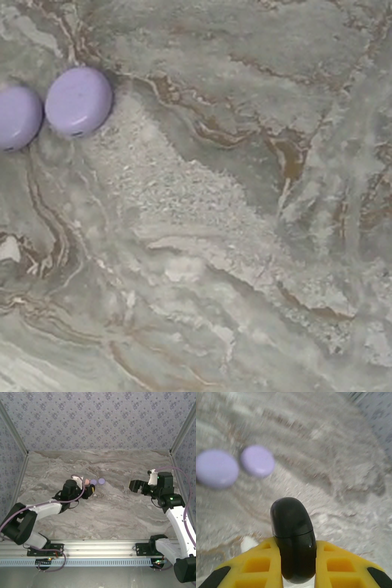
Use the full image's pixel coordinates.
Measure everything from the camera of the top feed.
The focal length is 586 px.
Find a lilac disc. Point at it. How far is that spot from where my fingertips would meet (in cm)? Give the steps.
Where the fingertips would meet: at (119, 386), depth: about 9.3 cm
Lilac disc: at (12, 115), depth: about 42.1 cm
Ahead = object depth - fingertip depth = 42.1 - 9.3 = 32.8 cm
Right of the fingertips: about -7.3 cm
Down from the fingertips: about -7.1 cm
Straight-line distance = sqrt(ahead^2 + right^2 + down^2) = sqrt(32.8^2 + (-7.3)^2 + (-7.1)^2) = 34.3 cm
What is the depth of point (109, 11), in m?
0.432
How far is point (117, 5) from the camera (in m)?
0.430
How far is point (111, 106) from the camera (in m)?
0.400
